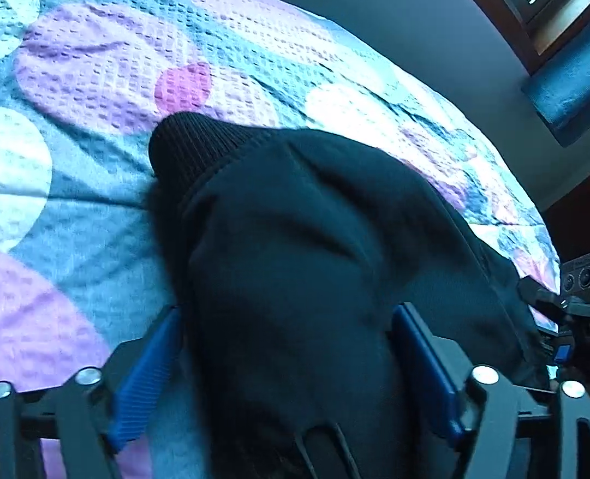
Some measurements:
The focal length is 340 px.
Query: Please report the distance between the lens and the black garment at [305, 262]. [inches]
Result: 3.9 in
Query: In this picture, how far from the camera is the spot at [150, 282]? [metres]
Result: 0.130 m
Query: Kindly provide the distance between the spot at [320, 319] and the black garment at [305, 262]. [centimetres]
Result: 1.8 cm
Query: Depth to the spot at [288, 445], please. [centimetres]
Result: 7.9 cm
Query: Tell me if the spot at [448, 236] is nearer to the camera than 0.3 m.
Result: Yes
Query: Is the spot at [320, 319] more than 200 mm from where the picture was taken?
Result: No
